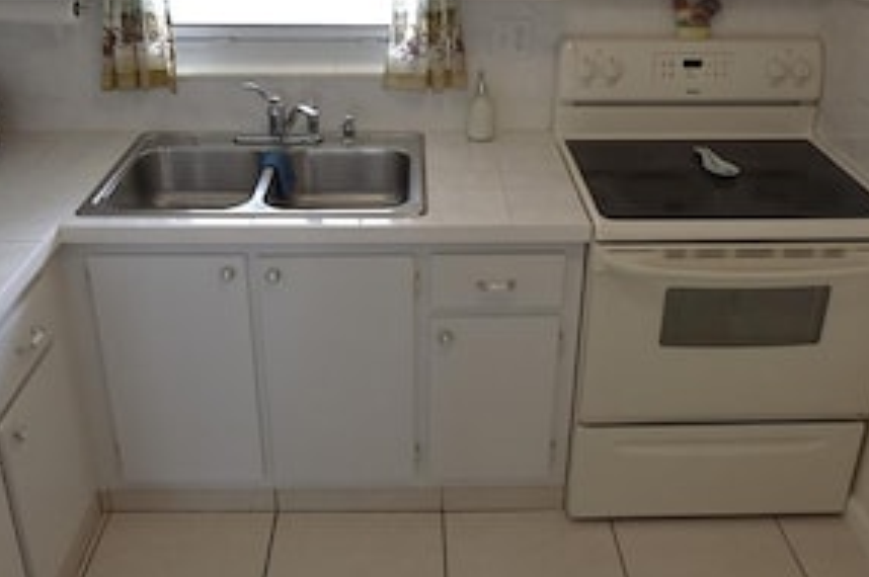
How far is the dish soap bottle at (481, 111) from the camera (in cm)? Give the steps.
Edges: (481, 71), (481, 143)
Physical size ≈ 20.9 cm
Size in the image = 143 - 71 = 72 px
Focal length ≈ 860 px
Depth = focal length * physical size / size in the image = 860 * 20.9 / 72 = 249.6 cm
